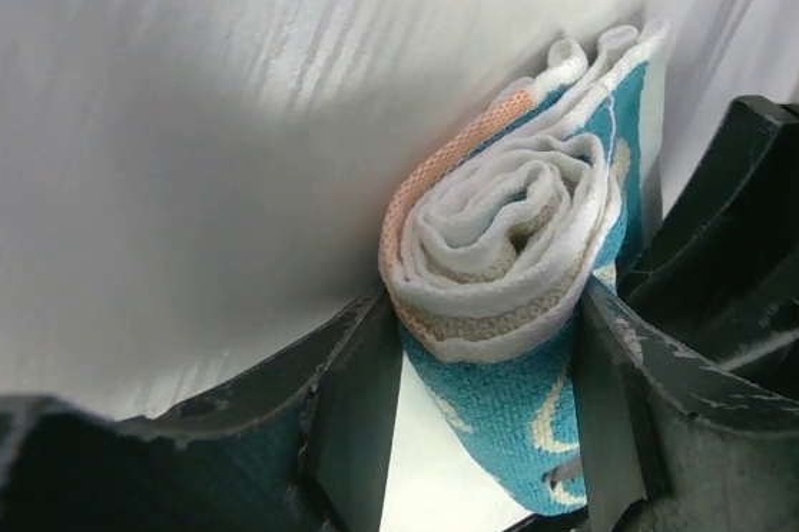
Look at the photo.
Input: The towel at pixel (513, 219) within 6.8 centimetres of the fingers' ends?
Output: Yes.
